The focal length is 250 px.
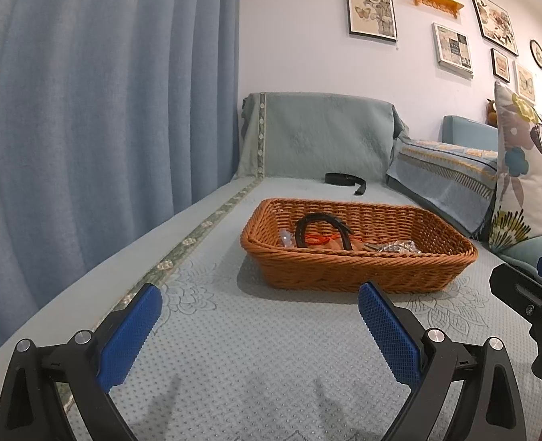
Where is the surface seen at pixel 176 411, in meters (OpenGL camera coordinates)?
(-0.064, -0.134, -0.125)

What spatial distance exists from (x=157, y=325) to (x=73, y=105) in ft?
1.35

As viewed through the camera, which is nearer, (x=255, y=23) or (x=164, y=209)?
(x=164, y=209)

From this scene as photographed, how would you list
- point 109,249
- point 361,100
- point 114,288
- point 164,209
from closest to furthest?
point 114,288 → point 109,249 → point 164,209 → point 361,100

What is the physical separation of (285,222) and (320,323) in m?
0.21

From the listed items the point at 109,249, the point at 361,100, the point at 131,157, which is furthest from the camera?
the point at 361,100

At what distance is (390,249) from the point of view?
290 millimetres

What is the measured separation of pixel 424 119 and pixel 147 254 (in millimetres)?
1536

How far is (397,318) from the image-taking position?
7.8cm

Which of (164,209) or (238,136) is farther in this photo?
(238,136)

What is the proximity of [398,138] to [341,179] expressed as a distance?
42.8cm

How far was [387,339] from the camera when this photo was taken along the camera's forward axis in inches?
3.16

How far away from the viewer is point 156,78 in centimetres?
51.5

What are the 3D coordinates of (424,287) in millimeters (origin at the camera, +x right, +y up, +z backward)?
(183, -80, -246)

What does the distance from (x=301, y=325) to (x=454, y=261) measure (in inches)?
6.96

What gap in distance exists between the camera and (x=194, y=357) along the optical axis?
0.18m

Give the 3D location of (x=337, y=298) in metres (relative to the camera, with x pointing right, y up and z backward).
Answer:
(0.074, -0.086, -0.256)

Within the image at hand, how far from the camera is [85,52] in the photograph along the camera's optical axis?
0.915ft

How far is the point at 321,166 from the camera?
114.2 cm

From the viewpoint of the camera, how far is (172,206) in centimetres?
66.6

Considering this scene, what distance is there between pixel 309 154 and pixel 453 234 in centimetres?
93.8

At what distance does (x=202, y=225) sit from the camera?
48.6 centimetres

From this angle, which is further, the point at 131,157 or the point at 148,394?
the point at 131,157
